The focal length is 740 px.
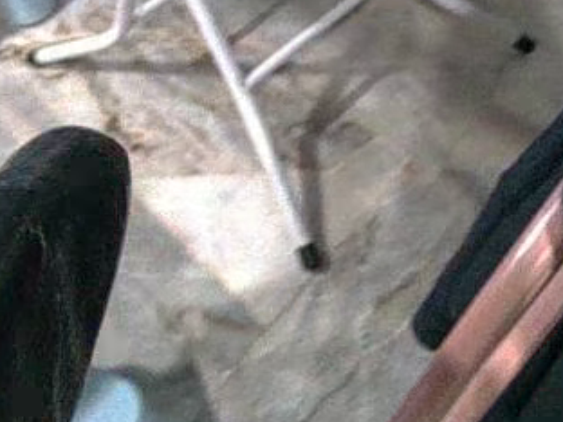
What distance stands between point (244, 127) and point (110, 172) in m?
1.000

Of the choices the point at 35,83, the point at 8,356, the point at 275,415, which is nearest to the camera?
the point at 8,356

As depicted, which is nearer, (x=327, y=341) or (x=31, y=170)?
(x=31, y=170)

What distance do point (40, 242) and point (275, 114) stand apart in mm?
1035

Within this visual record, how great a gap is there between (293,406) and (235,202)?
287mm

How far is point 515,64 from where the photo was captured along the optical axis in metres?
1.113

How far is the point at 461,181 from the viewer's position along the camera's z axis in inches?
39.78

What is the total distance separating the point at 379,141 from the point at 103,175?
0.984m

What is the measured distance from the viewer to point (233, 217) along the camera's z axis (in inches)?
39.72

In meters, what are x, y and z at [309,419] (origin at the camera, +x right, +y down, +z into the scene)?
(0.033, 0.239, 0.875)

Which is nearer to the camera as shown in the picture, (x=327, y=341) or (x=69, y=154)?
(x=69, y=154)

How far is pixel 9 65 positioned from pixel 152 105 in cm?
26.6

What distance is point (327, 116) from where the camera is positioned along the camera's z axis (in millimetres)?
1086

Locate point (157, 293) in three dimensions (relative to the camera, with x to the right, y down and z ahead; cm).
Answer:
(-15.9, 10.4, 96.3)

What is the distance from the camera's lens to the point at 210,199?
3.362ft

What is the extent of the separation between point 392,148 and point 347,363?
1.049 ft

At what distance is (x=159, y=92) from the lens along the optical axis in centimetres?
113.4

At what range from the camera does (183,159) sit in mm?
1064

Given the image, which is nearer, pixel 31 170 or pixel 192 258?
pixel 31 170

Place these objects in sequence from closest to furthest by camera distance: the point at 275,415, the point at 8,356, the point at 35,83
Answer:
the point at 8,356 < the point at 275,415 < the point at 35,83

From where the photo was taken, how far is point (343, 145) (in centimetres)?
105.6

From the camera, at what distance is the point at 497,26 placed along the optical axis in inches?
43.65

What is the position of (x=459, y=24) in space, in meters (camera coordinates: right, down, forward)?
(0.292, -0.307, 1.164)
